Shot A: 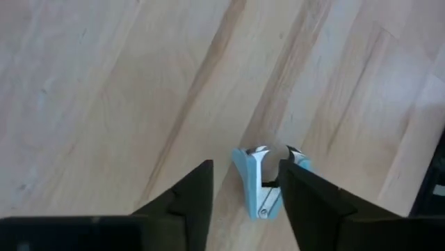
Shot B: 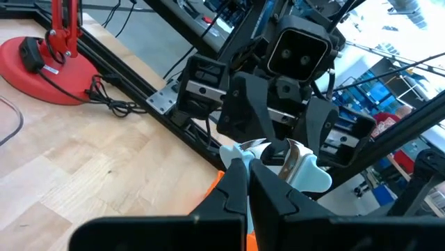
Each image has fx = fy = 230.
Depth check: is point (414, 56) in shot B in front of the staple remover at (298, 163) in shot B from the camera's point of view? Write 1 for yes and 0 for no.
0
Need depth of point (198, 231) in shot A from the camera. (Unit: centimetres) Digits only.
7.3
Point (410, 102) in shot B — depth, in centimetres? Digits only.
409.6
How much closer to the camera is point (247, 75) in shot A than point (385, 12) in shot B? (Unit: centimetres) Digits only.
346.9
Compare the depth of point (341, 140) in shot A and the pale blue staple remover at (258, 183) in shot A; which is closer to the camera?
pale blue staple remover at (258, 183) in shot A
